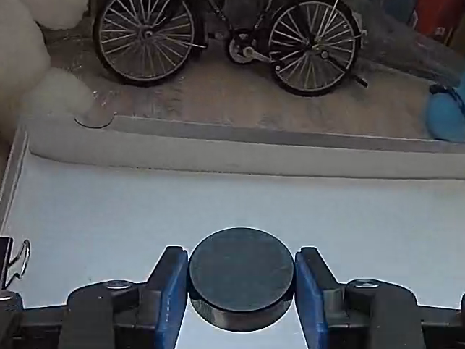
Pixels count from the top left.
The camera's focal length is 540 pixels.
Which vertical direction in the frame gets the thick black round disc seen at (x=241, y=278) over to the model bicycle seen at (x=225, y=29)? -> up
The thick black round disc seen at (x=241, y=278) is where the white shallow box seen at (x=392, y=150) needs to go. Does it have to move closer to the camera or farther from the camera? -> closer
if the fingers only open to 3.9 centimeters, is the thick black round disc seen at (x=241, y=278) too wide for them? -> no
